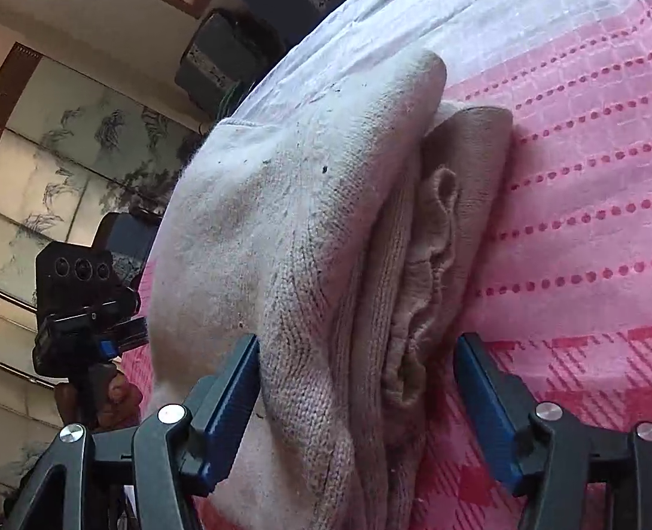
Operator: Depth of the folded sweater seen at (337, 294) from the viewer? No need to be exact.
Robot: 11 cm, roughly.
